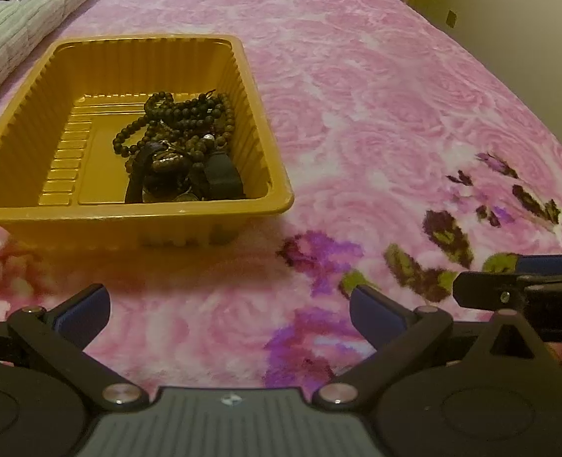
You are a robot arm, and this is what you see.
Tell me: the tray seen at (x=122, y=210) or the pink rose-patterned blanket seen at (x=364, y=92), which is nearer the camera?
Answer:
the tray
What distance separates the surface at (x=292, y=67) from the camera?
Answer:
47.2 centimeters
Depth check: which is nearer the camera, the surface at (x=302, y=190) or the surface at (x=211, y=383)?
Answer:
the surface at (x=211, y=383)
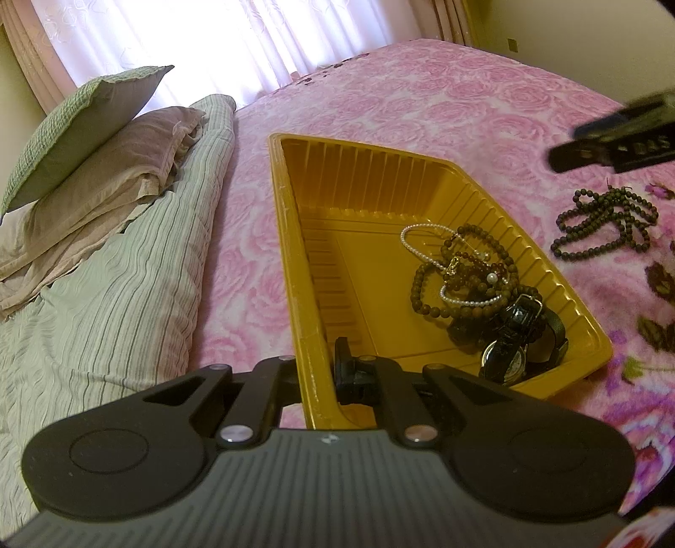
Tell me: the pink floral bedspread seen at (x=422, y=96) or the yellow tray seen at (x=292, y=261), which is nearer the camera?
Answer:
the yellow tray
What distance separates the surface at (x=546, y=462) from the camera?
Answer:
4.1 centimeters
Depth check: which is nearer the camera, the surface at (x=424, y=296) or the black wristwatch seen at (x=519, y=332)?
Answer:
the black wristwatch seen at (x=519, y=332)
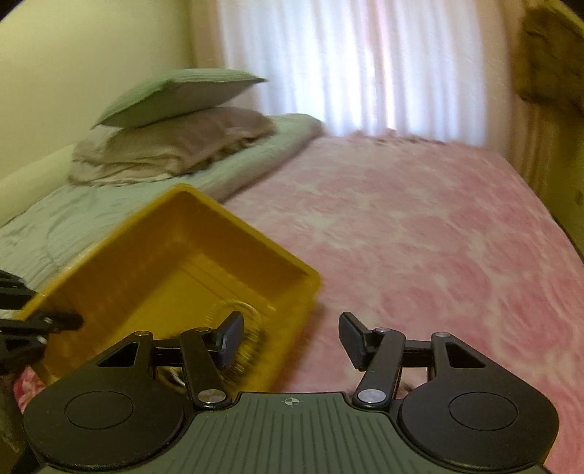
Tell me: the surface at (x=326, y=100) or the bedspread seen at (x=420, y=226), which is nearer the camera?
Answer:
the bedspread seen at (x=420, y=226)
What distance separates the surface at (x=388, y=206) from the camera?
Answer:
56.9 centimeters
Depth check: which is nearer the camera, the surface at (x=473, y=111) or the surface at (x=158, y=59)?
Answer:
the surface at (x=473, y=111)
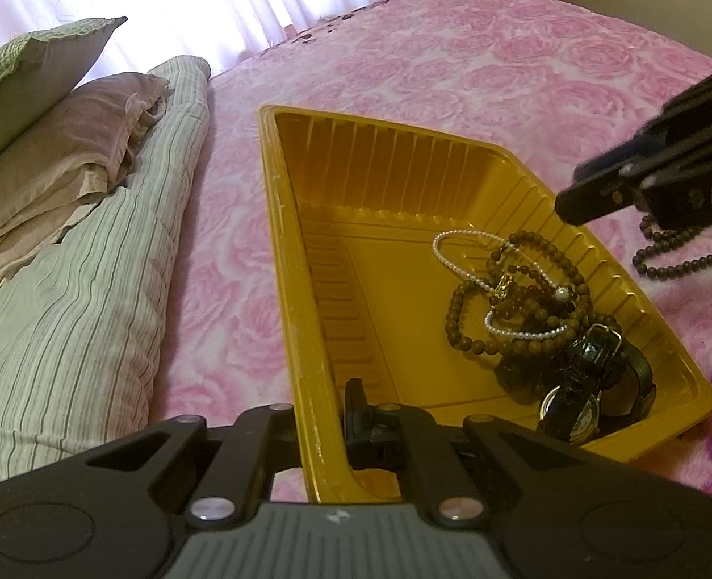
Tell me: the small pearl earring seen at (x=563, y=294) or the black watch seen at (x=587, y=379), which is nearer the camera?
Answer:
the black watch
What distance separates the yellow plastic tray seen at (x=383, y=198) from the camera?
Answer:
31.8 centimeters
Depth check: which is nearer the camera, the surface at (x=665, y=345) or the striped folded quilt seen at (x=37, y=294)?
Answer:
the surface at (x=665, y=345)
